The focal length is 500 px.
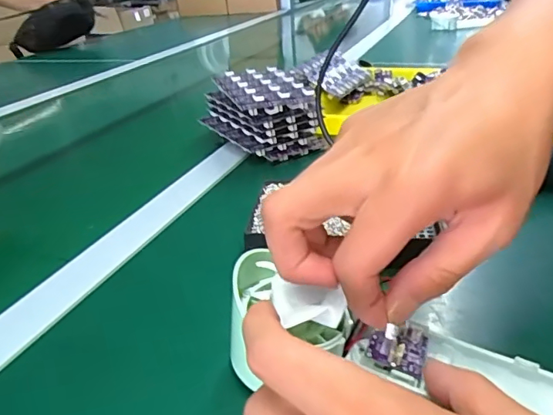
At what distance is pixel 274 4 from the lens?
1.706 metres

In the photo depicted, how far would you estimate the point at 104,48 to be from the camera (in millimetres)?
1463

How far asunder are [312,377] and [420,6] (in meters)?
1.446

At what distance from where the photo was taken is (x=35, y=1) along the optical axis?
130.8 centimetres

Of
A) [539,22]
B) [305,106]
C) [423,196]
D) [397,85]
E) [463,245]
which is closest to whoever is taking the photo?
[423,196]

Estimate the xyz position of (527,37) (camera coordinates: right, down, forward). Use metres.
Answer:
(0.120, -0.081, 0.238)

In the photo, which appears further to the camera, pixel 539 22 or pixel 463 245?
pixel 539 22

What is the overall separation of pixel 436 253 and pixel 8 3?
1.466 metres

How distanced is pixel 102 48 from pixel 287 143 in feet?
3.823

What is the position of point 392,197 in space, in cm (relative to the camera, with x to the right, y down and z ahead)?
(4.6, -0.4, 19.9)

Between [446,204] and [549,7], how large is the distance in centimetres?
13.3

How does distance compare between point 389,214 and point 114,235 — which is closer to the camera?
point 389,214

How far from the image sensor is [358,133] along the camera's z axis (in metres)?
0.228

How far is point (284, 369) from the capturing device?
0.537 feet

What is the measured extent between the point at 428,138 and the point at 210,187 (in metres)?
0.296

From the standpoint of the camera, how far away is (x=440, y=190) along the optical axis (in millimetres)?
194

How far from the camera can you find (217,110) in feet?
1.879

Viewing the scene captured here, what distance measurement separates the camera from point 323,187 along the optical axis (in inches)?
8.22

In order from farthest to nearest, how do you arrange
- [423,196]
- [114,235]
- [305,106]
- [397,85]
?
[397,85], [305,106], [114,235], [423,196]

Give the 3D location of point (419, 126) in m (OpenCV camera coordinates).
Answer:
(0.061, -0.035, 0.214)

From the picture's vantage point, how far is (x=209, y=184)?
48.5 cm

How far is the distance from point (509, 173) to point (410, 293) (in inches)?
2.58
